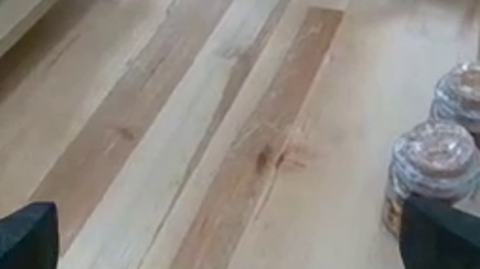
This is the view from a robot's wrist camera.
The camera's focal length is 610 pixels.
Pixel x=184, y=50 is 0 millimetres above the work surface.
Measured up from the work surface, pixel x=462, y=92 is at 58 millimetres.
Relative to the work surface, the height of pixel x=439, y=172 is 55 millimetres.
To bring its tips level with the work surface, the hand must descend 188 millimetres.
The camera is 278 millimetres above the work surface.
